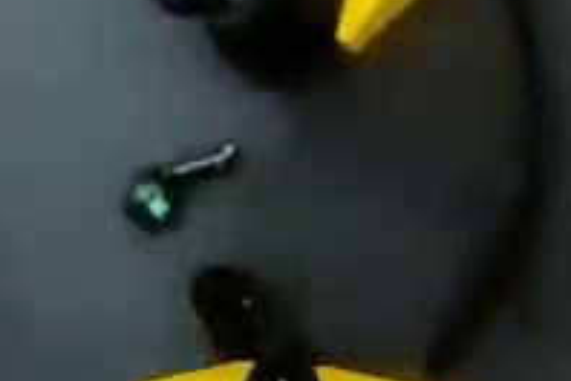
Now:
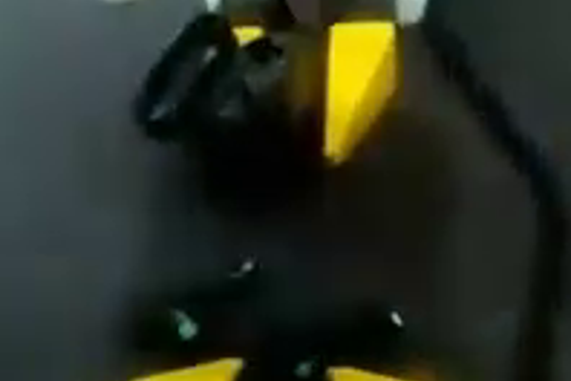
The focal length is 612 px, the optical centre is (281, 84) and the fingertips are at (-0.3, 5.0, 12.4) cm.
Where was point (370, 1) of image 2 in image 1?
out of view
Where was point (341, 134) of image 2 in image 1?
[359, 23]
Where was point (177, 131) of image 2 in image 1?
[188, 6]
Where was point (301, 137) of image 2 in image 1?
[317, 22]
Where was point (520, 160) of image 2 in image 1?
[532, 91]
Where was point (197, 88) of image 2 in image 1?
out of view
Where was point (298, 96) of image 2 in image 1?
out of view
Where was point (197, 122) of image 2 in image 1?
out of view
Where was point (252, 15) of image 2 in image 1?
out of view
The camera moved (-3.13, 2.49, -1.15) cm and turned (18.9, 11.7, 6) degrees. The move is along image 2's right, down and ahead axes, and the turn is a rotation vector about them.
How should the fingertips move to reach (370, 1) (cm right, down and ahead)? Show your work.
Match in image 1: out of view, so can't triangulate
Depth: about 21.4 cm
Right of the camera = (x - centre x) * depth / focal length = (370 - 281) * 21.4 / 612 = 3.1 cm
Down from the camera = (y - centre y) * depth / focal length = (1 - 84) * 21.4 / 612 = -2.9 cm
Offset = (right, down, depth) - fingertips = (3.1, -2.9, 21.4) - (-0.3, 5.0, 12.4) = (3.4, -7.9, 9.0) cm
If I closed now, would that point be between the fingertips? no
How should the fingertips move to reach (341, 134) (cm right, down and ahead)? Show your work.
Match in image 1: (359, 23)
Lens distortion: small
With the camera's turn undone = (359, 23) rotated by (-18.9, -11.7, -6) degrees = (237, 226)
Disparity in x = 237 - 341 = -104 px
Pixels from centre = 237 - 281 = -44 px
Depth = (focal length * move right - pixels from centre * move ahead) / disparity = (612 * (-3.13) - (-44) * (-1.15)) / (-104) = (-1915.56 - 50.6) / (-104) = -1966.16 / (-104) = 18.9 cm
Right of the camera = (x - centre x) * depth / focal length = (341 - 281) * 18.9 / 612 = 1.9 cm
Down from the camera = (y - centre y) * depth / focal length = (134 - 84) * 18.9 / 612 = 1.5 cm
Offset = (right, down, depth) - fingertips = (1.9, 1.5, 18.9) - (-0.3, 5.0, 12.4) = (2.2, -3.5, 6.5) cm
If I closed now, would that point be between the fingertips? no
